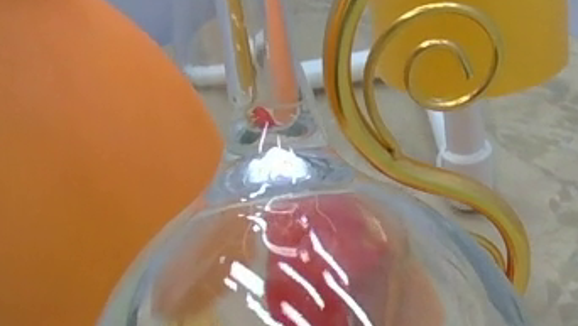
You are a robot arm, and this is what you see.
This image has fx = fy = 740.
The z-distance from the camera to pixel (x=472, y=5) is 27.7 centimetres.
A string stretched from pixel (x=51, y=26) to pixel (x=563, y=282) would measure 35.7 centimetres.
Of pixel (x=305, y=24) and pixel (x=563, y=282), the shallower in depth is pixel (x=563, y=282).
